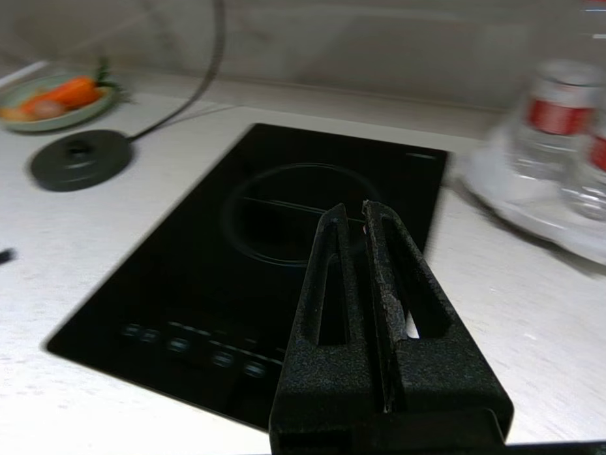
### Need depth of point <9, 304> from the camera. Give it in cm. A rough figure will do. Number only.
44

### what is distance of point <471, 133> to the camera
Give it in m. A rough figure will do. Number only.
0.59

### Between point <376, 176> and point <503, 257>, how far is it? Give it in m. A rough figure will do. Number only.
0.19

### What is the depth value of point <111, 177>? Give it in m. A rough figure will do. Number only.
0.59

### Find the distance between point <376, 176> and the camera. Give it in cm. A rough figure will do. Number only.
54

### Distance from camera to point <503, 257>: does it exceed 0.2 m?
Yep

